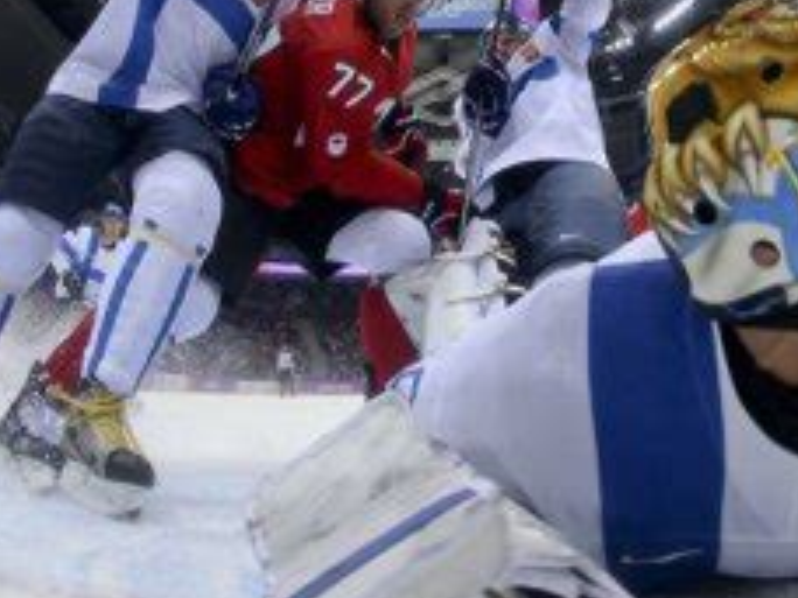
The estimated depth of the hockey skate at 103,452 from the camera is twelve feet.
Seen from the camera, the hockey stick at 488,47 lies at a depth of sixteen feet.
